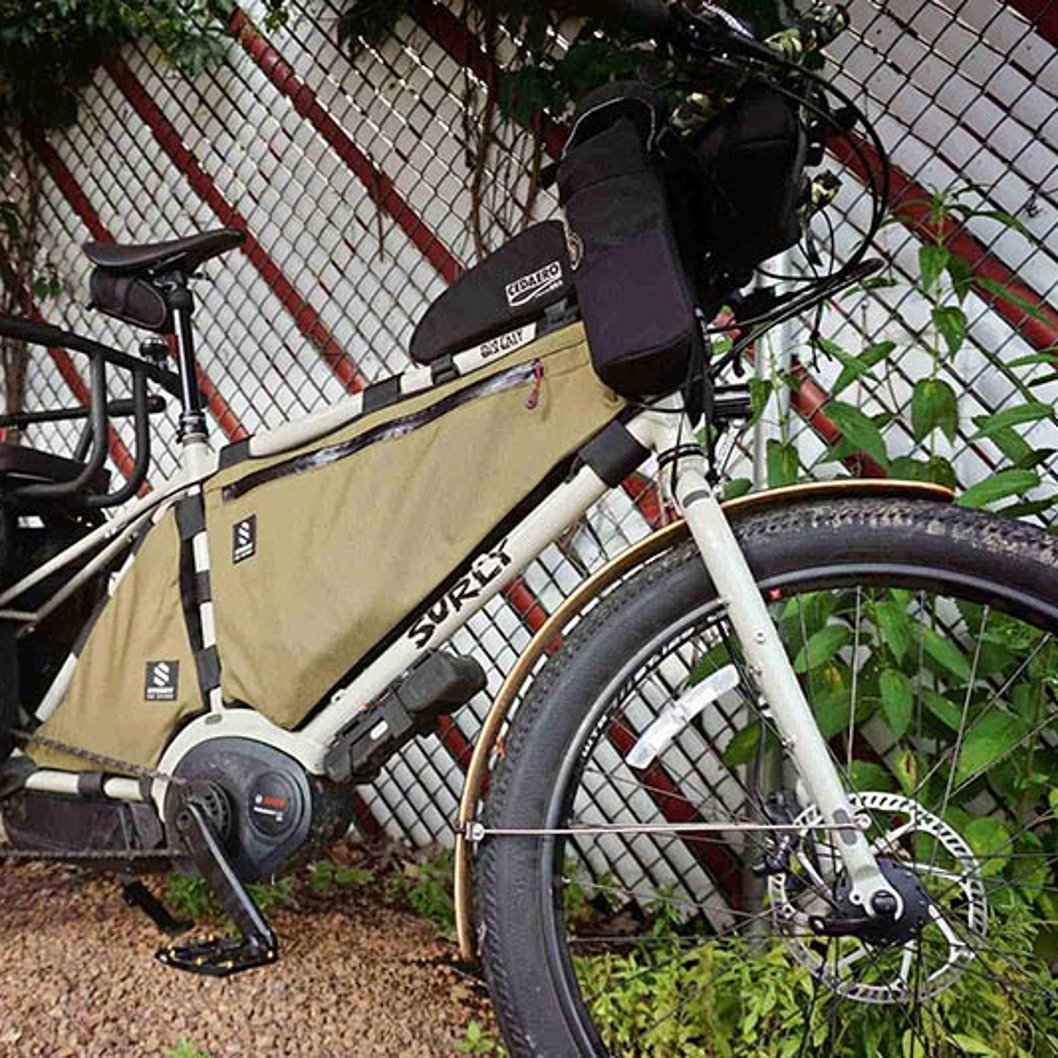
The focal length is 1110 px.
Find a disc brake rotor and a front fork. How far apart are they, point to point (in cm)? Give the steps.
Disc brake rotor: at (900, 941), depth ≈ 96.7 cm
Front fork: at (781, 683), depth ≈ 102.1 cm
Offset in the image plane ≈ 23.3 cm
Depth offset = 102.1 - 96.7 = 5.4 cm
Total distance = √(offset in the image plane² + depth offset²) = √(23.3² + 5.4²) = 23.9 cm
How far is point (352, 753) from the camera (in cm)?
127.0
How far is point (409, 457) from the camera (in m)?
1.250
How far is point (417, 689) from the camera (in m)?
1.225
